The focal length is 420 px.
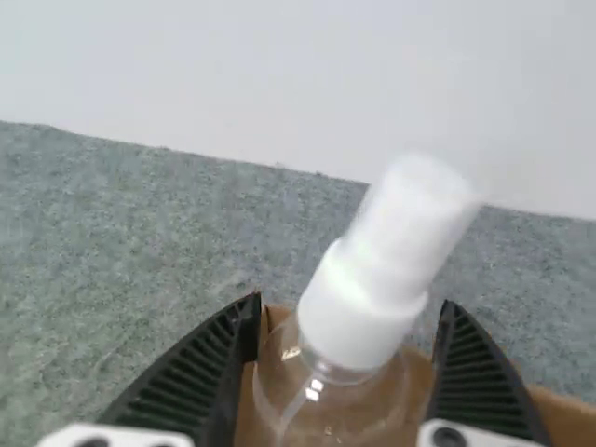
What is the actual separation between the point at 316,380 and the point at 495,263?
200 millimetres

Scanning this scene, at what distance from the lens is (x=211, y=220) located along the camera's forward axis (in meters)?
0.282

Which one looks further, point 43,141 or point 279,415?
point 43,141

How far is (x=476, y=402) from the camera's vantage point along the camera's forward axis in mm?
86

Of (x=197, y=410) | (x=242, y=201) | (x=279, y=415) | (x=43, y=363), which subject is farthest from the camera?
(x=242, y=201)

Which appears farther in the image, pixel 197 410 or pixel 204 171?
pixel 204 171

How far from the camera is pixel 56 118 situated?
34.4 cm

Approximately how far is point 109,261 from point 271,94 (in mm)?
150

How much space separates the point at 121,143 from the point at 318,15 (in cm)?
18.7

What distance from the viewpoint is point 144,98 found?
31.2cm

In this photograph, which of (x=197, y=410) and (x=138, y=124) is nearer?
(x=197, y=410)

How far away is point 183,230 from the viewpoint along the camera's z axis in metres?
0.276

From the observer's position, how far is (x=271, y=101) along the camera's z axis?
11.46 inches

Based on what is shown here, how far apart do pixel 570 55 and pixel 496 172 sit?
3.27 inches

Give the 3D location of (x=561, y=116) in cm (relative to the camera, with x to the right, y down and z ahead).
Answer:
(15.9, -6.1, 25.3)

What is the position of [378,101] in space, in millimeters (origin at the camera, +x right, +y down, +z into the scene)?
(55, -76, 273)

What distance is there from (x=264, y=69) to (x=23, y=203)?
0.625 ft

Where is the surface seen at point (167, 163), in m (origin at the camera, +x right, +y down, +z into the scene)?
(-0.097, -0.043, 0.324)

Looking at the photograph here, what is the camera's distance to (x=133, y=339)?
0.222 m

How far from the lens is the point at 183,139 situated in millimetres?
328

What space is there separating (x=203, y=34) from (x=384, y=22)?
4.48 inches

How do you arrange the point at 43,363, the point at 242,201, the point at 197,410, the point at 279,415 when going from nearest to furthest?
the point at 197,410 < the point at 279,415 < the point at 43,363 < the point at 242,201

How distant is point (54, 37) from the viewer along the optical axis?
0.978 feet
